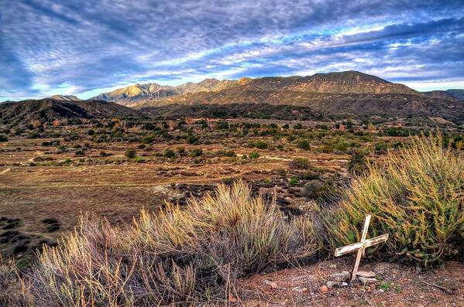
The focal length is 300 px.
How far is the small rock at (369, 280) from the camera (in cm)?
435.5
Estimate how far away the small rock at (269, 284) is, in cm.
463.7
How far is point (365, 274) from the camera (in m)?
4.578
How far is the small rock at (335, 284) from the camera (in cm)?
439.6
